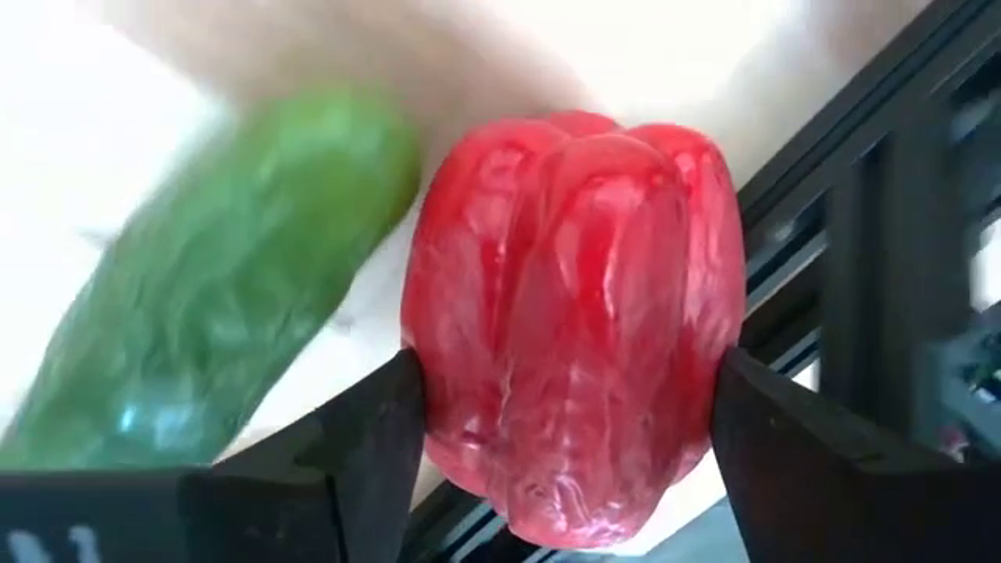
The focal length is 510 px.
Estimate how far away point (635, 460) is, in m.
0.09
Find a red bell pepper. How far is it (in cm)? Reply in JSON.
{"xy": [574, 286], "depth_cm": 7.9}
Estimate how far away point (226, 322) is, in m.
0.08
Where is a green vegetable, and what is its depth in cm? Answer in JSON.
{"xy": [213, 291], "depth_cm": 8.0}
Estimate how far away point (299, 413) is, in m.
0.14
